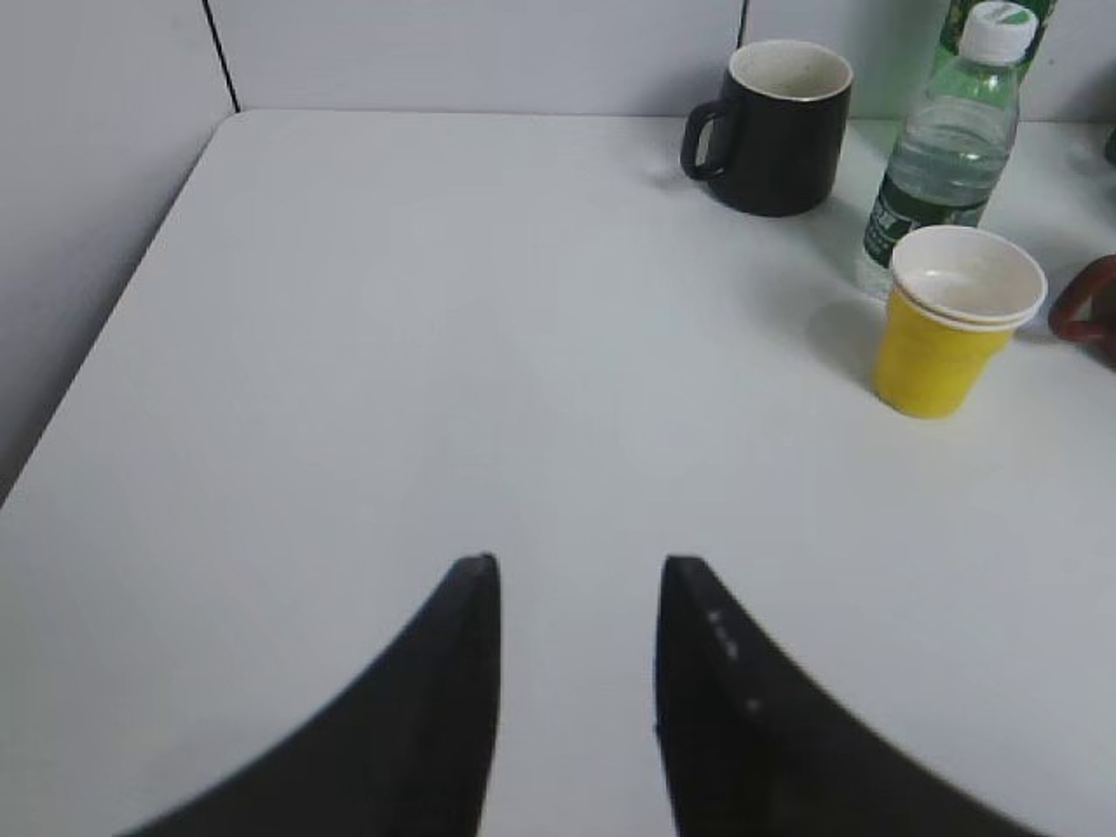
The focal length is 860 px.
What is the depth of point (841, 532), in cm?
41.3
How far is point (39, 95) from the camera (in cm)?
49.5
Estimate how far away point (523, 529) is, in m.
0.412
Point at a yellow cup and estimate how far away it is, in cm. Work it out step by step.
Position in the image: (951, 321)
Edge pixels: (946, 417), (976, 229)
Apparent size = √((976 − 946)² + (417 − 229)²) = 190 px
Actual size ≈ 9.9 cm
Depth = focal length × actual size ÷ apparent size = 860 × 9.9 ÷ 190 = 44.8 cm
